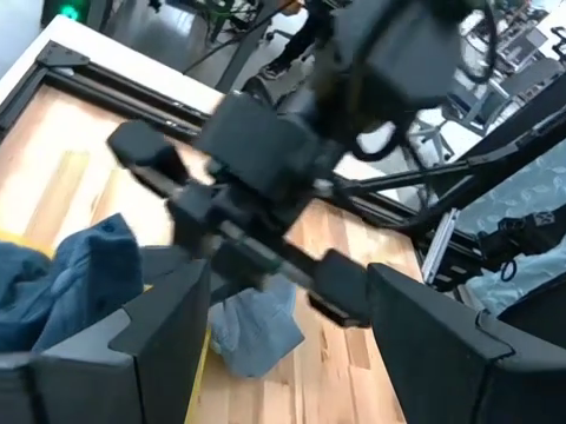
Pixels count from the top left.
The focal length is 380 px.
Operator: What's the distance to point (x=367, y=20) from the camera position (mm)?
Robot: 187 millimeters.
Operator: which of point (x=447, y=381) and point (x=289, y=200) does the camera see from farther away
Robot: Point (x=289, y=200).
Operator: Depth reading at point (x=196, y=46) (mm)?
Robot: 2344 millimeters.
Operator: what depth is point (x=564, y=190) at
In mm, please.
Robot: 2403 millimeters.
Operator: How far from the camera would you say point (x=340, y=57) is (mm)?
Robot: 192 millimeters.
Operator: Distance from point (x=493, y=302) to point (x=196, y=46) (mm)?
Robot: 2499 millimeters.
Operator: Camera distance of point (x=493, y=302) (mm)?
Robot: 2531 millimeters.
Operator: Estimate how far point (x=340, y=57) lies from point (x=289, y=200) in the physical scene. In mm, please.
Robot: 80 millimeters.
